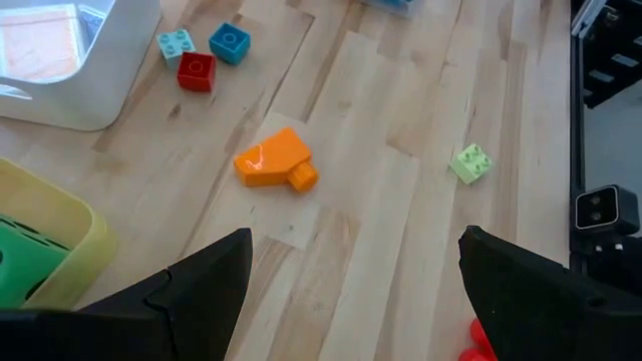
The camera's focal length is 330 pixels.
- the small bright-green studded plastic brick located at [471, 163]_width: 1.4in
